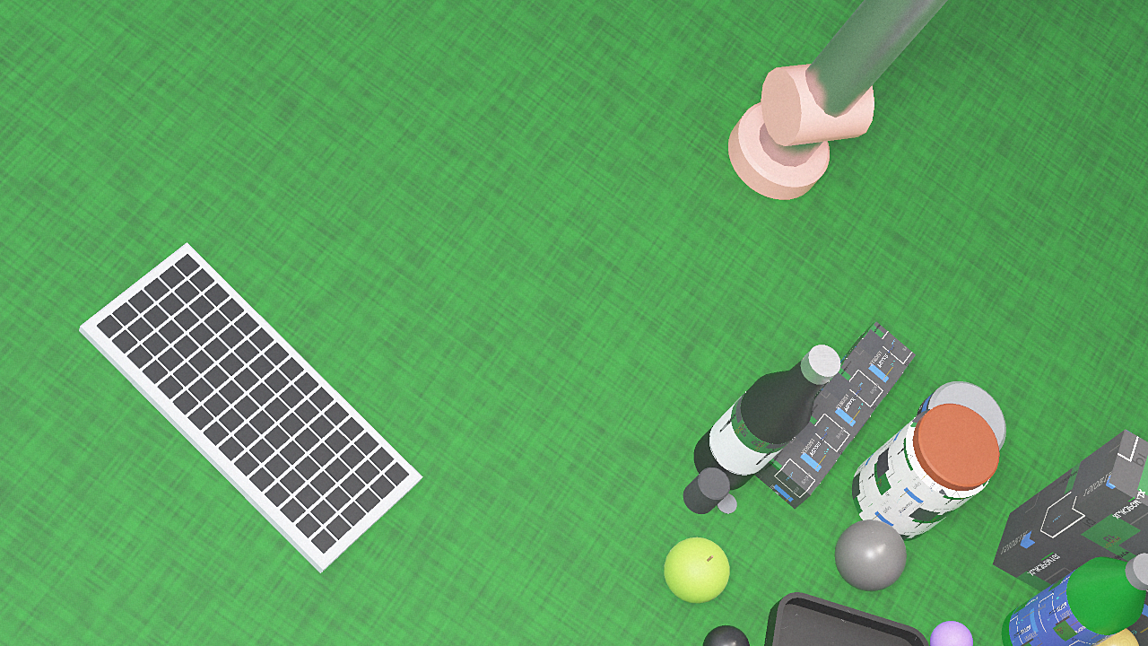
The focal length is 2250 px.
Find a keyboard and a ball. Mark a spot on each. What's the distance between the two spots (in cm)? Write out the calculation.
Keyboard: pixel (251, 405), depth: about 197.5 cm
Ball: pixel (870, 555), depth: about 206.3 cm
Difference in the image plane: about 57.3 cm
Depth difference = 206.3 - 197.5 = 8.8 cm
Straight-line distance = sqrt(difference in the image plane^2 + depth difference^2) = sqrt(57.3^2 + 8.8^2) = 58.0 cm
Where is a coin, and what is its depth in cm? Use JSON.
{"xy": [727, 504], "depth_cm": 210.6}
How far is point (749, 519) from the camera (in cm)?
210.9
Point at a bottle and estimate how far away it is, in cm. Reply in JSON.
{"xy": [1082, 606], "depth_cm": 202.0}
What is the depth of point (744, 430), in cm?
201.9
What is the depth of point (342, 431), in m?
1.995
